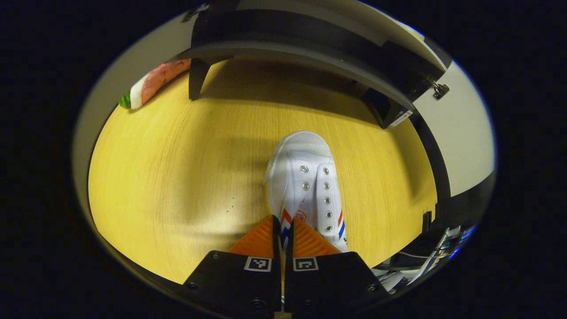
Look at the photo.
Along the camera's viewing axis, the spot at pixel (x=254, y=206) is 6.5 inches out.
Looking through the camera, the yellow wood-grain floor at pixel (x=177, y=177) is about 6.0 inches away.
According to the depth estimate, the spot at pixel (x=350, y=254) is 2.6 inches from the camera.
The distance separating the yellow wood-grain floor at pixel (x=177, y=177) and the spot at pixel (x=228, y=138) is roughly 3.9 inches.
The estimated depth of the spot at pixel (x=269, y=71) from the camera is 11.8 inches.
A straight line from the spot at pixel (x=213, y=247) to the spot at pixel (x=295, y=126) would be 9.3 inches long.
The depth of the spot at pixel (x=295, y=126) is 9.0 inches.
